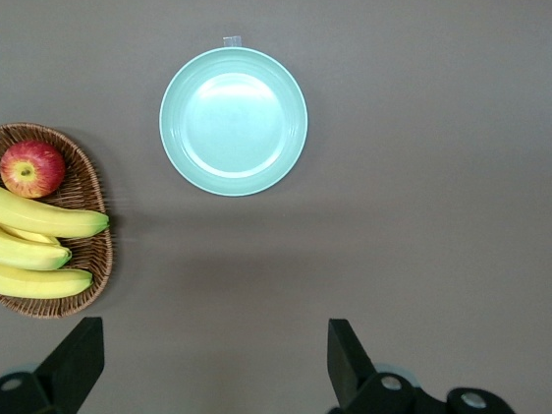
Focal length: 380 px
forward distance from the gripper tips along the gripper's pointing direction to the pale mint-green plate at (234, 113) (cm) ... 37
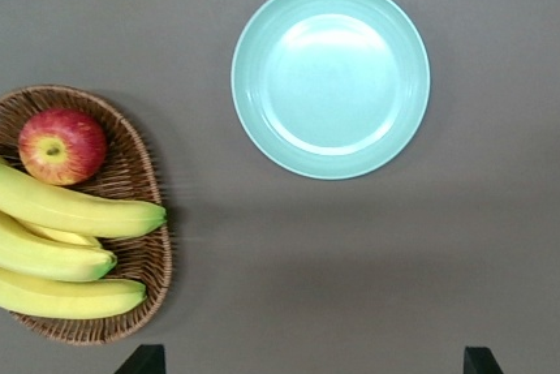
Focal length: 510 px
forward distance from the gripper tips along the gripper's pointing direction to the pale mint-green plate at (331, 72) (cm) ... 37
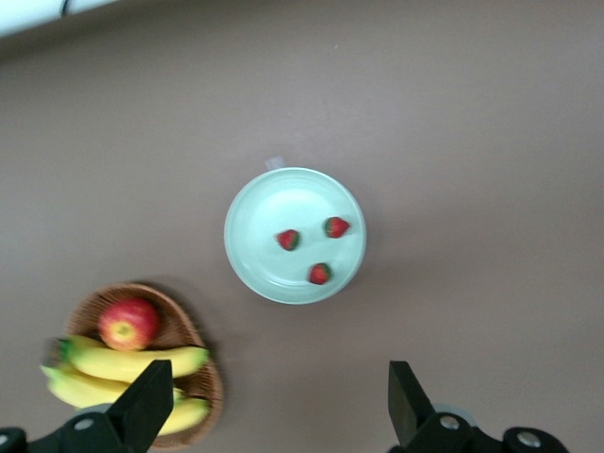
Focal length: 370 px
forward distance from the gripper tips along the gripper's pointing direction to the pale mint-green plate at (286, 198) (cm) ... 38
